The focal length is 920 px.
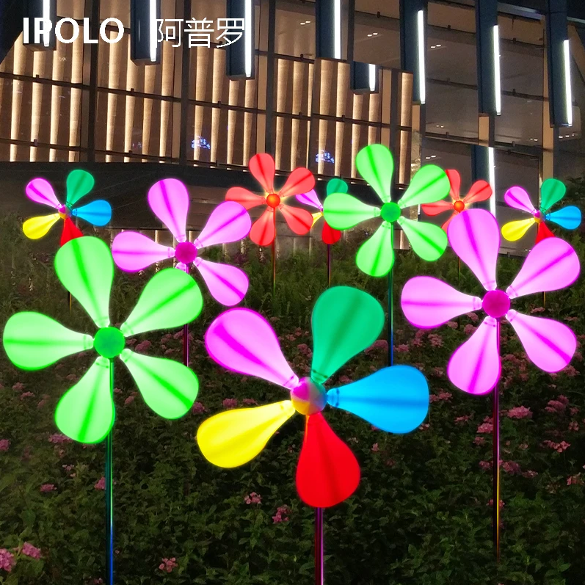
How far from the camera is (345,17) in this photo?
13084 millimetres

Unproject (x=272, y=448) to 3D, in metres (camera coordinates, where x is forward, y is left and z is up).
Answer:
(4.73, 0.10, -0.80)

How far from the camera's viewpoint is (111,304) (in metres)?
6.89

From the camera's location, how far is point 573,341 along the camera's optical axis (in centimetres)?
328

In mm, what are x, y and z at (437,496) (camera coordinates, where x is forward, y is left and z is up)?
(4086, -639, -902)

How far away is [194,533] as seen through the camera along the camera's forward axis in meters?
3.89

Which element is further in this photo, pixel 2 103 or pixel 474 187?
pixel 2 103

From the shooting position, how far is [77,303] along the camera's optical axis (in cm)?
680

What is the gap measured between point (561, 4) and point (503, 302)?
24.8ft

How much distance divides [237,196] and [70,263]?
357 centimetres

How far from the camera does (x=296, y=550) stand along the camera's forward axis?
12.3 feet

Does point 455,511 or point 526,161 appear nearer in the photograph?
point 455,511

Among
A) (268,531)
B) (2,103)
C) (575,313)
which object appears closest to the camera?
(268,531)

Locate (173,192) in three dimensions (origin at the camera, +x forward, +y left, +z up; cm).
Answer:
(455, 59, 49)

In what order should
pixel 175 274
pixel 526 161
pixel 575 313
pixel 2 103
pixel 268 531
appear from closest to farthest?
pixel 175 274 → pixel 268 531 → pixel 575 313 → pixel 2 103 → pixel 526 161

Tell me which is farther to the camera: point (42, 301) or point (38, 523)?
point (42, 301)

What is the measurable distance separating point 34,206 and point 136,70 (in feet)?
8.57

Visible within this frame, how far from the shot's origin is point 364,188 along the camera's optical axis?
1092cm

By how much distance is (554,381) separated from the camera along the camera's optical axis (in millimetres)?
5328

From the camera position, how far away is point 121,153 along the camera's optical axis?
11735 mm

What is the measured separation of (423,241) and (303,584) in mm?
2063

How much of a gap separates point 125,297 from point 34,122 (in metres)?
5.18

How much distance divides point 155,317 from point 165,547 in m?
1.38
